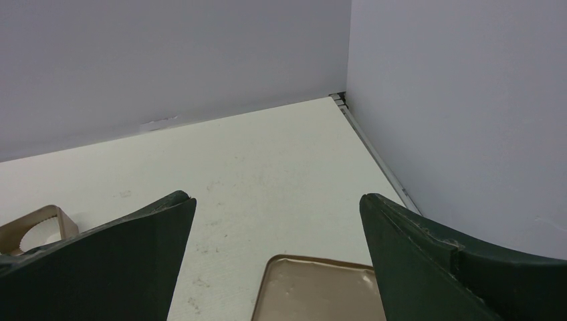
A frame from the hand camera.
> Measured only along the gripper's pointing direction, how far away from the fingertips is the tan tray located at column 321, row 291? Report lengths in metres. No need to be exact. Leave out the unit.
0.04
> How far sideways must you move the gripper to be aligned with the tan tray located at column 321, row 291? Report lengths in metres. No need to be exact. Leave out the unit. Use signs: + is left.
-0.06
